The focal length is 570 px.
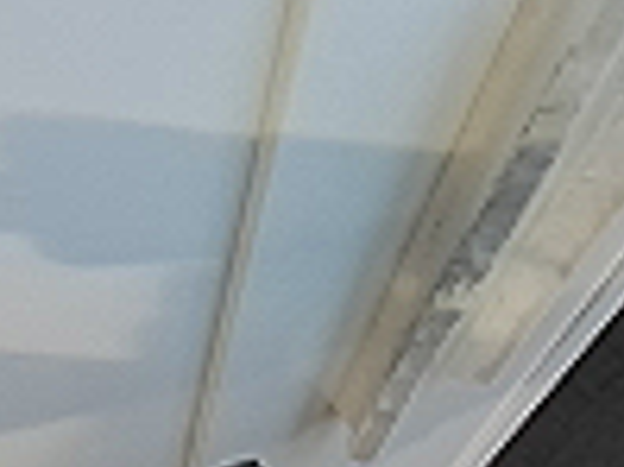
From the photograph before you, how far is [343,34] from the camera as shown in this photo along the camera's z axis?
0.132 meters

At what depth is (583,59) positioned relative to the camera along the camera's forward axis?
13.9cm

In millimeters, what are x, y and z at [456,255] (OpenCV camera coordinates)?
(45, 7, 174)

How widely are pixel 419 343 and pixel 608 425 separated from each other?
1.517 meters

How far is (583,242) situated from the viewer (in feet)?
0.753

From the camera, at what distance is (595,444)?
1.379 metres

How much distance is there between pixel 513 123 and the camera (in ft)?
0.518

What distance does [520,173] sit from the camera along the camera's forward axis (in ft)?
0.496

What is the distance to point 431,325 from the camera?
0.612ft

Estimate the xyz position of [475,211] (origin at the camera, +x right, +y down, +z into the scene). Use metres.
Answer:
(0.051, -0.007, 0.173)

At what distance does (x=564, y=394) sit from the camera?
1486 millimetres

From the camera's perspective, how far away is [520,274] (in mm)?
243

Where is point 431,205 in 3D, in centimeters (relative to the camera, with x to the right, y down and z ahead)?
(4.0, -0.9, 18.9)
